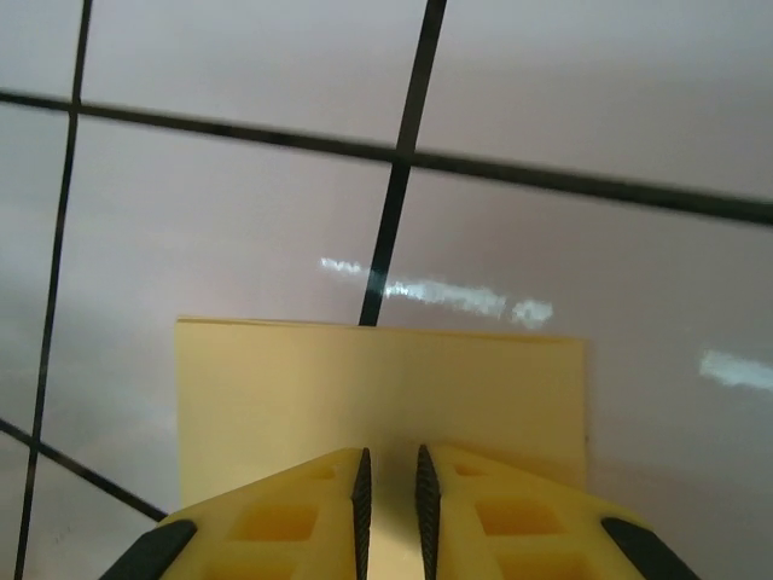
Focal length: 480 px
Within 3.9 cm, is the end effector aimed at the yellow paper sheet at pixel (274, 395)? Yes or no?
Yes.

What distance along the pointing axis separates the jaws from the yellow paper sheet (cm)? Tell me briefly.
1.9 cm ahead.

